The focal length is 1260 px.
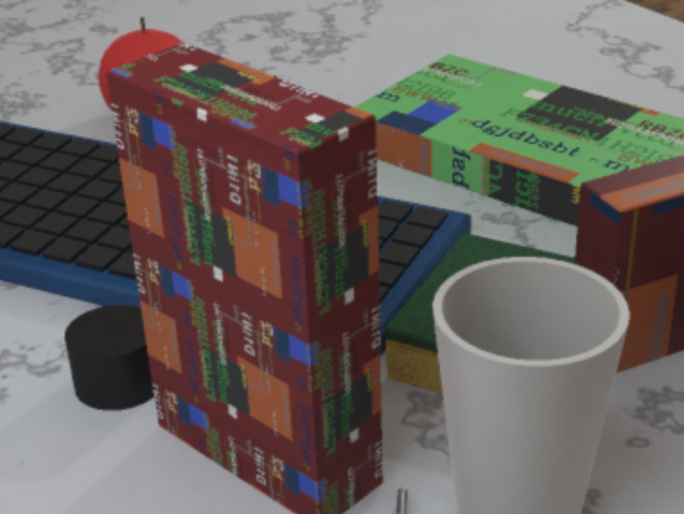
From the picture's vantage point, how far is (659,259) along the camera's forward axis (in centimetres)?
52.6

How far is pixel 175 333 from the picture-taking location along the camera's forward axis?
487 mm

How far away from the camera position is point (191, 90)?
0.43 metres

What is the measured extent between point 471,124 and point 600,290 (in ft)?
0.93

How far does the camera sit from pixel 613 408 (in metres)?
0.53

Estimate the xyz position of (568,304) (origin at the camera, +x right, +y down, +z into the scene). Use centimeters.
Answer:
(8.2, 1.7, 45.4)

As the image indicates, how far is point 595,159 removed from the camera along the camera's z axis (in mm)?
669

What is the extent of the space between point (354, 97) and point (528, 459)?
0.42 m

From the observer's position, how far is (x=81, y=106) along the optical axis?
2.633 ft

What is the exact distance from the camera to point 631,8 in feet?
3.03

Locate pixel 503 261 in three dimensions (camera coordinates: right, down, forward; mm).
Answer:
(58, 2, 453)

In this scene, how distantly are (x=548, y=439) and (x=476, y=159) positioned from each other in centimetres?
28.5

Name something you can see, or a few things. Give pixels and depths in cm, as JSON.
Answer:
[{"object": "box", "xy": [666, 248], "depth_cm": 52.4}]

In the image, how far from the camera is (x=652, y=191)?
1.689 ft
